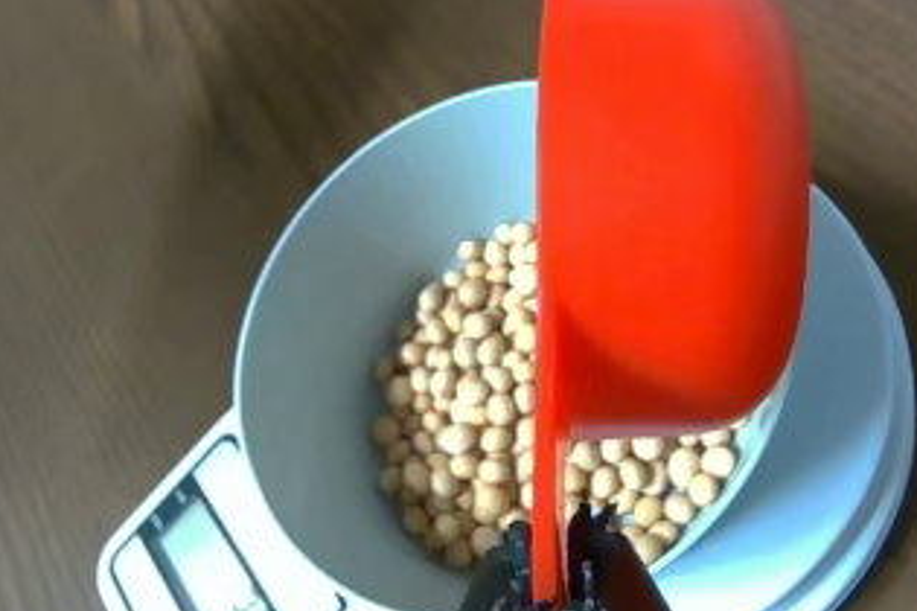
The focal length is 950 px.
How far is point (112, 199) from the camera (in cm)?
36.9
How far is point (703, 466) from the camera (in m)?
0.203
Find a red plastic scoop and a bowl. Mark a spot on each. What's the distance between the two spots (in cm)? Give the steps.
Red plastic scoop: pixel (673, 158), depth ~ 9.6 cm
Bowl: pixel (435, 181), depth ~ 23.3 cm
Gap in the image plane ~ 4.0 cm
Depth gap = 23.3 - 9.6 = 13.7 cm
Distance = sqrt(gap in the image plane**2 + depth gap**2) = sqrt(4.0**2 + 13.7**2) = 14.3 cm
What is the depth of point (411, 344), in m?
0.236
